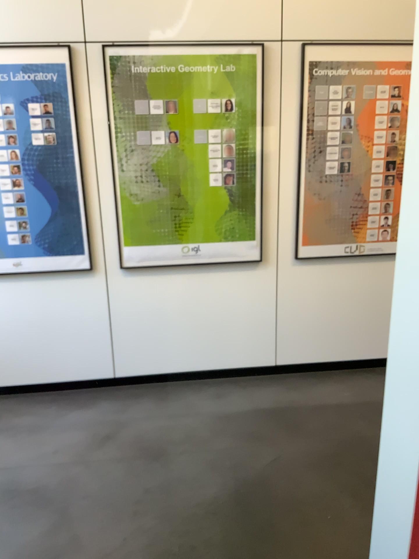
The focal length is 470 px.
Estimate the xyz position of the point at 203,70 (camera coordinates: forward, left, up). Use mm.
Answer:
(2740, 33, 1183)

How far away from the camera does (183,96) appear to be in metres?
2.76

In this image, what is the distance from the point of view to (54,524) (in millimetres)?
2023

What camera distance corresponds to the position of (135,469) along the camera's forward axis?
2.38 m

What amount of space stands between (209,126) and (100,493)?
2.07 meters

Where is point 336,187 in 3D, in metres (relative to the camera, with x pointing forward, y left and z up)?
(3.00, -0.81, 0.54)

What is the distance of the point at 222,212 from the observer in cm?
295

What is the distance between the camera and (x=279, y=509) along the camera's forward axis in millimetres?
2129

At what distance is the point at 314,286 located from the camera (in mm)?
3178

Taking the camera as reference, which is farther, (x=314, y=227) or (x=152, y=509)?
(x=314, y=227)

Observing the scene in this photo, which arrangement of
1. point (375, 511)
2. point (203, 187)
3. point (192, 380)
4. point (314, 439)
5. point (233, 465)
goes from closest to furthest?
point (375, 511)
point (233, 465)
point (314, 439)
point (203, 187)
point (192, 380)

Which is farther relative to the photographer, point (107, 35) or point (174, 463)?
point (107, 35)

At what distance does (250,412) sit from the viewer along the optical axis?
2.88 meters

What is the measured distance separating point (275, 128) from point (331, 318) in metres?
1.34

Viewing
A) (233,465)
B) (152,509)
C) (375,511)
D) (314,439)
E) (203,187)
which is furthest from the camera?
(203,187)

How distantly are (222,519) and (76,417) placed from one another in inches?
58.5

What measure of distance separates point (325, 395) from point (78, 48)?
2559 millimetres

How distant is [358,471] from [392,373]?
159 centimetres

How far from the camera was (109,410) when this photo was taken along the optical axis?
877 mm

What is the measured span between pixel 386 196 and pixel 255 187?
88 centimetres

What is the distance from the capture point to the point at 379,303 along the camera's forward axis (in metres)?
3.28

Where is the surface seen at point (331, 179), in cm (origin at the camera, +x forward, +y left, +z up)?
(298, -78, 60)

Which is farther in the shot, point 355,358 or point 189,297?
point 355,358
